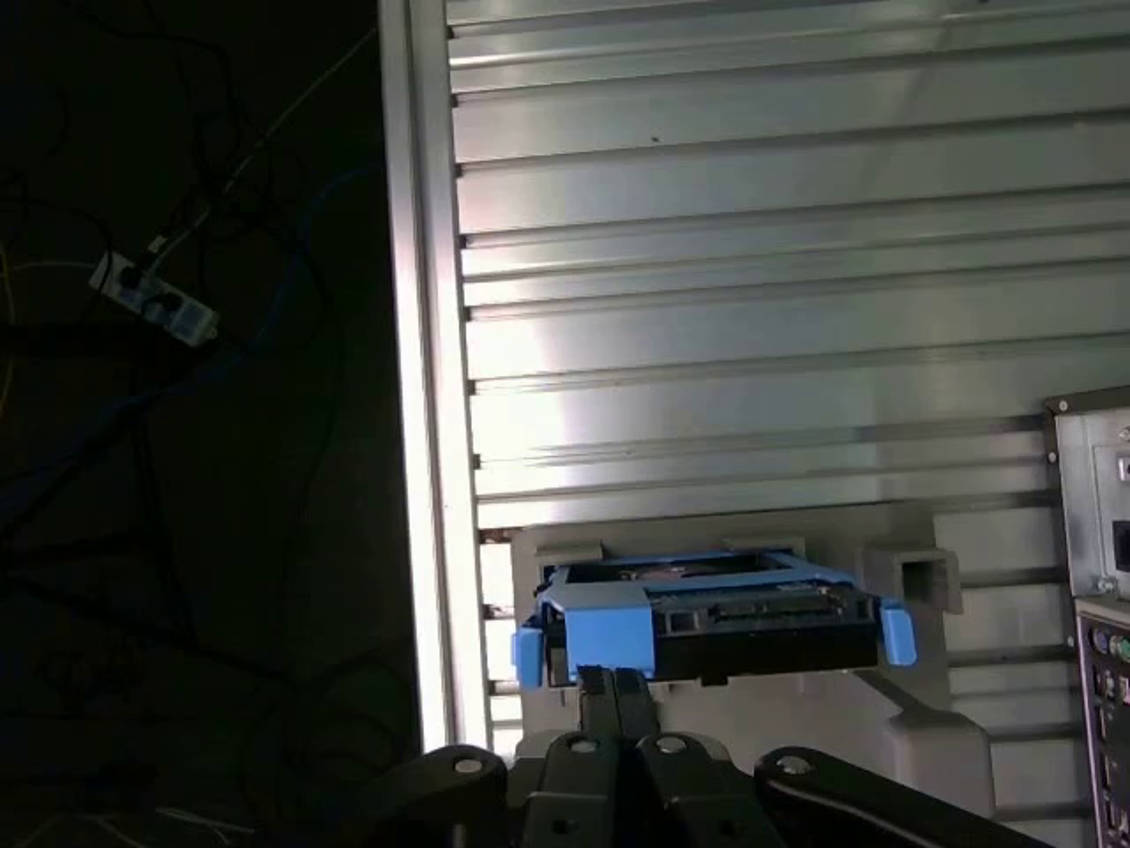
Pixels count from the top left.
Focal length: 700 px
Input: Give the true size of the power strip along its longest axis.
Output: It comes to about 25.0 cm.
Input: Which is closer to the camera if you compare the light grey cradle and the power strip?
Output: The light grey cradle, it seems.
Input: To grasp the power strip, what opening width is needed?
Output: The power strip: about 7.6 cm.
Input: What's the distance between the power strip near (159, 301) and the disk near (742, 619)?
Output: Roughly 128.3 cm.
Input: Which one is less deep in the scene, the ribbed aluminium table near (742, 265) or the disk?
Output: The disk, by the look of it.
